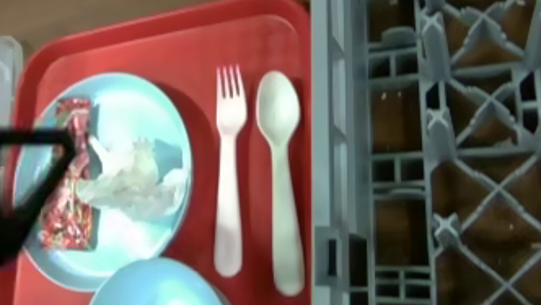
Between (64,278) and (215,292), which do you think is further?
(64,278)

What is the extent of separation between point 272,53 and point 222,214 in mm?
131

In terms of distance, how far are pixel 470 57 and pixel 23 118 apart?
0.39 m

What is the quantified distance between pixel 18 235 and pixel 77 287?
0.19 metres

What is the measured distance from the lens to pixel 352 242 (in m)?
0.33

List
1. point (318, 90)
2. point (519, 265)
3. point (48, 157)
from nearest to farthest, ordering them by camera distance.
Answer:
point (318, 90), point (519, 265), point (48, 157)

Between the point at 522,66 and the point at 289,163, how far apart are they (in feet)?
0.51

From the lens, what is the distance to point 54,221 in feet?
1.44

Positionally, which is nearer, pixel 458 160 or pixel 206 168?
pixel 458 160

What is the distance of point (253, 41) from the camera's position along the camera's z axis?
0.42 m

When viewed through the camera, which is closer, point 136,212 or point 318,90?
point 318,90

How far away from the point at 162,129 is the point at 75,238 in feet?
0.39

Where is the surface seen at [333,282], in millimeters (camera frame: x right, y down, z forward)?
(30, 65, 274)

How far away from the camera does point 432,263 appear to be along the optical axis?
1.094 feet

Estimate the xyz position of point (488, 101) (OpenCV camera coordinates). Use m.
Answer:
(0.125, -0.030, 0.329)

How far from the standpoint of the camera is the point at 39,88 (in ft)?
1.64

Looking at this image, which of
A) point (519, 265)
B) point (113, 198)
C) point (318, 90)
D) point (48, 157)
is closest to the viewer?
point (318, 90)

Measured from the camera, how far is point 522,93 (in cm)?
34.2

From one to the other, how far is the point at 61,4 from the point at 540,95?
1.424 ft

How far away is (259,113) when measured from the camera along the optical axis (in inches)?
15.74

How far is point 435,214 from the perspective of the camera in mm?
347

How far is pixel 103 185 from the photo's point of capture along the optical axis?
0.39m

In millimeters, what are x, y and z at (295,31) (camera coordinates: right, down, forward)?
(18, -93, 412)
